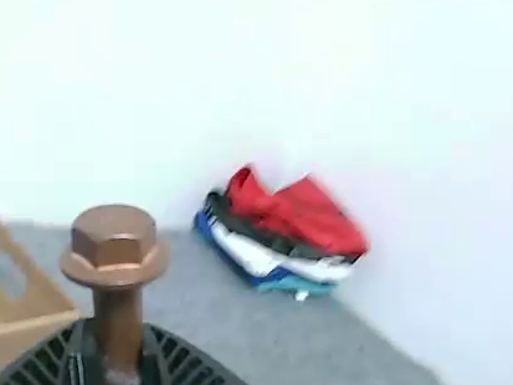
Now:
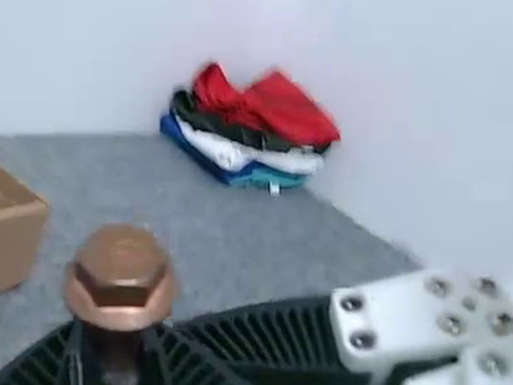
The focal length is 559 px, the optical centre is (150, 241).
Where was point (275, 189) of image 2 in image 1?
[301, 297]
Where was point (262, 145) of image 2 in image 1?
[291, 252]
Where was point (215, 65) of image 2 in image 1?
[250, 169]
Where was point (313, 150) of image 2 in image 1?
[342, 260]
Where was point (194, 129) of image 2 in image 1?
[226, 232]
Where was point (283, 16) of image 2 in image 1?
[318, 131]
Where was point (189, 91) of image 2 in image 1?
[222, 193]
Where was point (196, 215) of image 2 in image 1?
[223, 320]
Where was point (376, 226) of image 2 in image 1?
[403, 342]
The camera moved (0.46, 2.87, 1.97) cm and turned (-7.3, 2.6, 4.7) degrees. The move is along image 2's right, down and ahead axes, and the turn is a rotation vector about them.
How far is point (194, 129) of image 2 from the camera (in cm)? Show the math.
In image 1: (226, 232)
Lens distortion: small
Corrected for the turn = (226, 232) rotated by (7.3, -2.6, -4.7) degrees = (197, 155)
Parallax in y = 155 - 129 = 26 px
Pixels from centre = 155 - 241 = -86 px
Depth = (focal length * move down - pixels from centre * move ahead) / parallax = (559 * 2.87 - (-86) * 1.97) / 26 = (1604.33 - (-169.42)) / 26 = 1773.75 / 26 = 68.2 cm
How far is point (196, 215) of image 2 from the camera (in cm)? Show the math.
In image 1: (223, 320)
Lens distortion: small
Corrected for the turn = (223, 320) rotated by (7.3, -2.6, -4.7) degrees = (200, 243)
Parallax in y = 243 - 215 = 28 px
Pixels from centre = 243 - 241 = 2 px
Depth = (focal length * move down - pixels from centre * move ahead) / parallax = (559 * 2.87 - 2 * 1.97) / 28 = (1604.33 - 3.94) / 28 = 1600.39 / 28 = 57.2 cm
